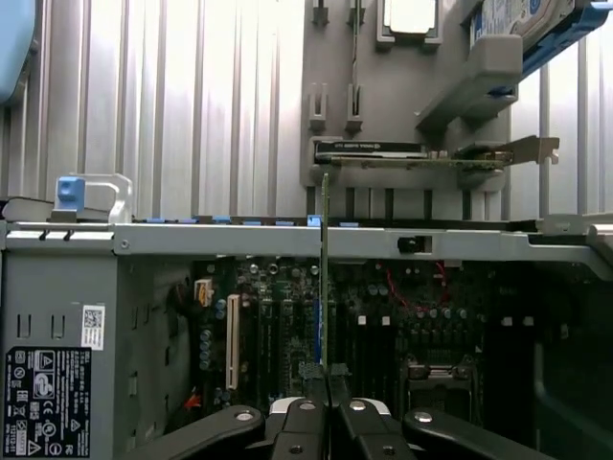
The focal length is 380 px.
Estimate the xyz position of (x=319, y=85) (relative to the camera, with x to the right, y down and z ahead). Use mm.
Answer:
(13, -146, 370)

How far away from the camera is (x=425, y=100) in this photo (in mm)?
381

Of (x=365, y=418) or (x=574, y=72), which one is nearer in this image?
(x=365, y=418)

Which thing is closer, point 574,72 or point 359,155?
point 359,155

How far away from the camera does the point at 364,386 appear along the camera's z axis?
0.358m

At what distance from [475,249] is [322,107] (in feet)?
0.696

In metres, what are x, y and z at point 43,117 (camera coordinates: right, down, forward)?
(-0.272, -0.121, 0.386)

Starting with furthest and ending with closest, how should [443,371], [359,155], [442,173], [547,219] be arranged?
1. [442,173]
2. [443,371]
3. [359,155]
4. [547,219]

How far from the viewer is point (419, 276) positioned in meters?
0.361

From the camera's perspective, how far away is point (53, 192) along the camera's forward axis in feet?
1.262

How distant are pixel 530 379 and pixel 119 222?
38.5cm

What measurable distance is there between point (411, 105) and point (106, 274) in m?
0.315

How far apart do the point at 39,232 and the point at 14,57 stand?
24.9 cm

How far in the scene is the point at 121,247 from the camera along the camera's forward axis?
215 mm

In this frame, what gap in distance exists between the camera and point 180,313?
30.5 centimetres

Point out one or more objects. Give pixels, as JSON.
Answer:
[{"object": "ram", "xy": [326, 250]}]

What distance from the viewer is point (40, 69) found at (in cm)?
38.8

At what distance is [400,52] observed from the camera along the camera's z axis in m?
0.381
